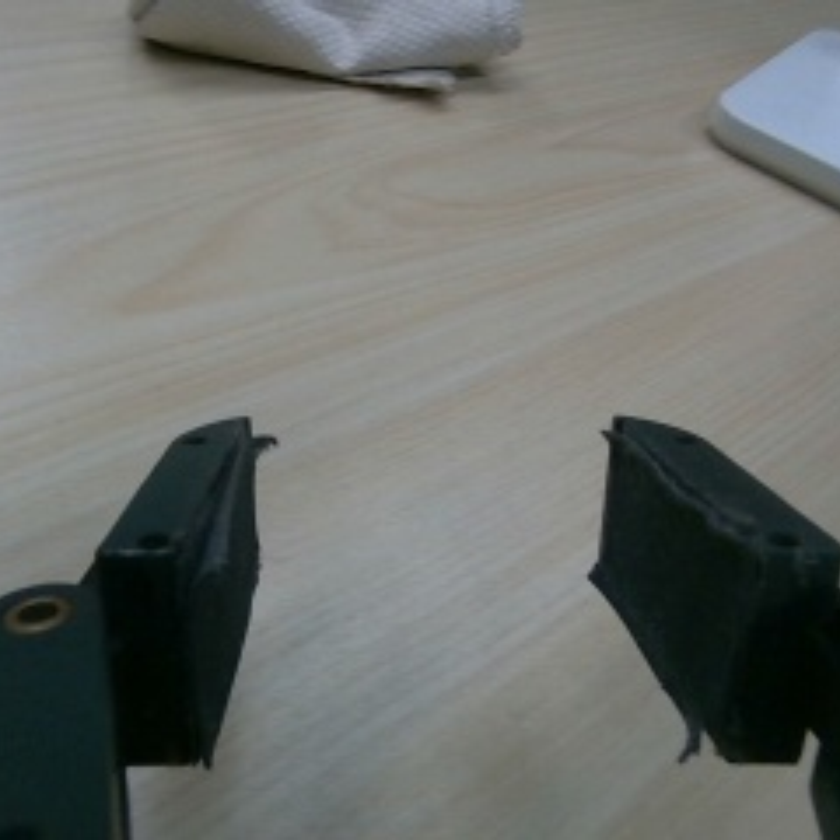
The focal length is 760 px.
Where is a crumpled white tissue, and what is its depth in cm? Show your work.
Pixel: (327, 36)
Edges: (159, 45), (519, 45)
Span in pixels = 519 − 159 = 360 px
Actual span ≈ 12.2 cm
Distance = focal length × actual span ÷ span in pixels = 760 × 12.2 ÷ 360 = 25.8 cm
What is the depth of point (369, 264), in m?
0.191
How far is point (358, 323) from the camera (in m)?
0.176
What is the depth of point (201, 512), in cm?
7.6
